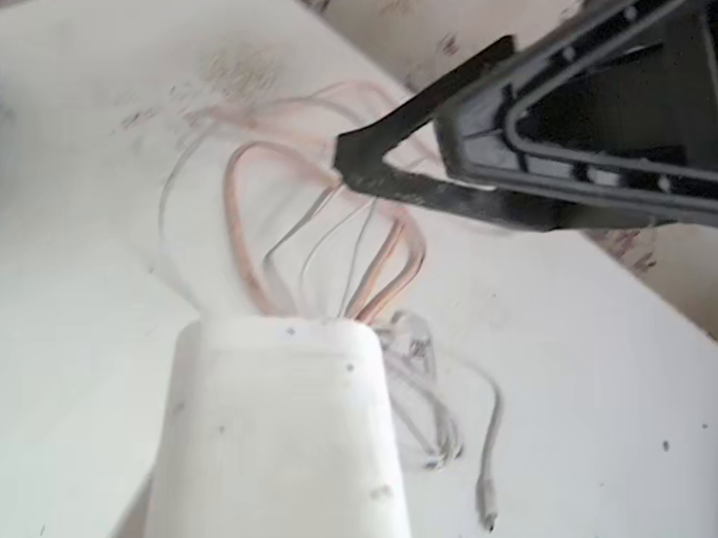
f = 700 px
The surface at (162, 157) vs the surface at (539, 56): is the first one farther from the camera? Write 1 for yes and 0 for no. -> 1
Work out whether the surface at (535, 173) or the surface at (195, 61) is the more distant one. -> the surface at (195, 61)
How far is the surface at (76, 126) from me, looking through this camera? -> ~517 millimeters
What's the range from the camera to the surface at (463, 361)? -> ~552 millimeters
